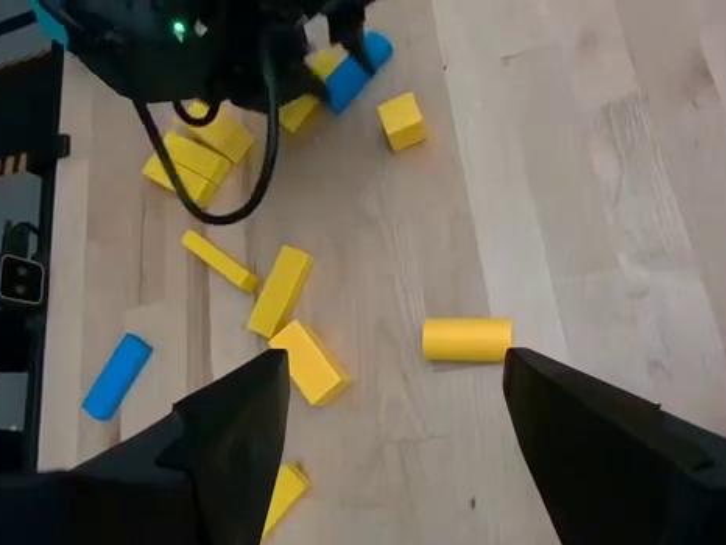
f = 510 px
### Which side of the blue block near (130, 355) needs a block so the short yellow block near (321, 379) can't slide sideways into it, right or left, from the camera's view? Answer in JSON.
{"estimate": "right"}

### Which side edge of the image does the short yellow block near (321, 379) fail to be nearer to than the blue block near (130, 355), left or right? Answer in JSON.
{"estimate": "left"}

